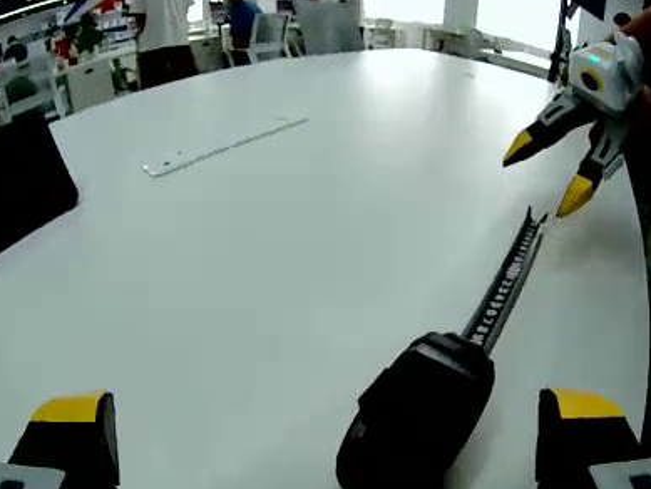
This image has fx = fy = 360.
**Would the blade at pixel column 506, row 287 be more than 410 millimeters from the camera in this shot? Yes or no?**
no

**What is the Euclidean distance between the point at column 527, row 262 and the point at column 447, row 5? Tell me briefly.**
Around 6217 millimeters.

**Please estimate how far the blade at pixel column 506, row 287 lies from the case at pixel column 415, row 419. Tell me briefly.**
It comes to 211 millimeters.

